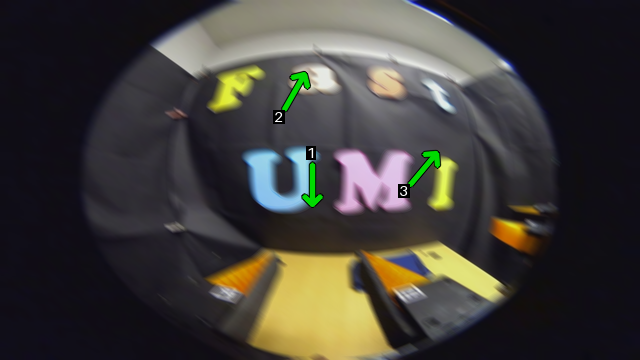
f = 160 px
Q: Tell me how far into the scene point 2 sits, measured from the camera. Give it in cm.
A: 66.5
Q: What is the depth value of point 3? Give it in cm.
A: 65.7
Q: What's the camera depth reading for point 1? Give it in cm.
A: 75.0
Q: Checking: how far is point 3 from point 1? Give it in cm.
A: 70.7
